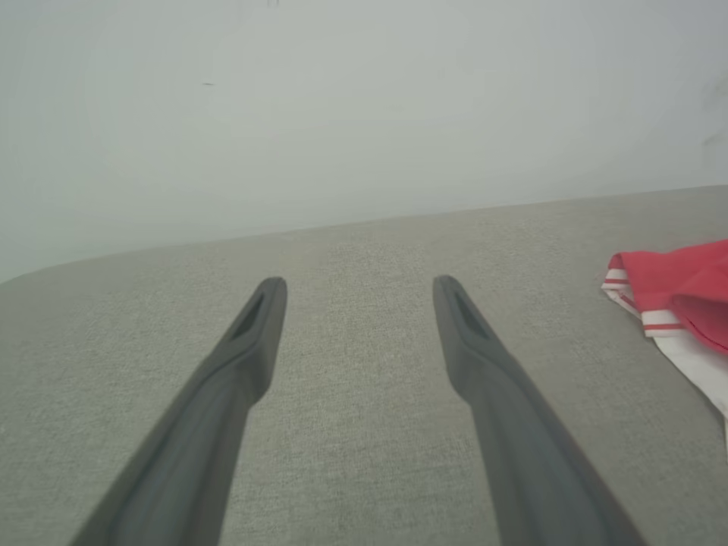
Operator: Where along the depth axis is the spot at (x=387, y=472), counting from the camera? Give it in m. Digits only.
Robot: 0.198
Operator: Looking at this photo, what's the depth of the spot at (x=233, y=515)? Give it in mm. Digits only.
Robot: 187
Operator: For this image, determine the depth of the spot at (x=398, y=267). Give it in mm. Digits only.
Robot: 354
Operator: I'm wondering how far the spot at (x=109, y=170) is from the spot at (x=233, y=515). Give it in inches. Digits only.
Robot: 22.2
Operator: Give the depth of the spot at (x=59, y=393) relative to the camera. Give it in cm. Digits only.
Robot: 26.0
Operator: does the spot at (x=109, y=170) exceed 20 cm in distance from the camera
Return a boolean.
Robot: True
